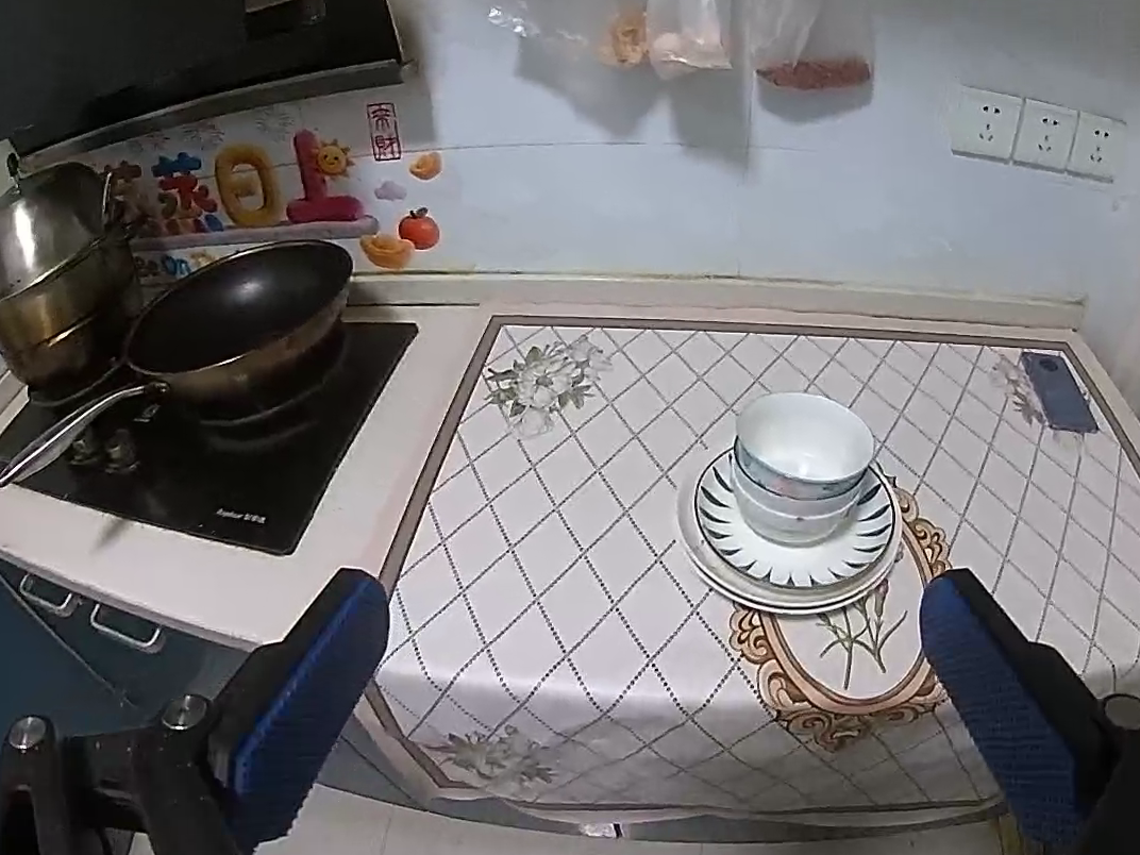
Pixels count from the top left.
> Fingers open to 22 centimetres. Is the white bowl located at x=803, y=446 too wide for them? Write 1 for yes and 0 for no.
0
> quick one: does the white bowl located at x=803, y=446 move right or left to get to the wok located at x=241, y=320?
left
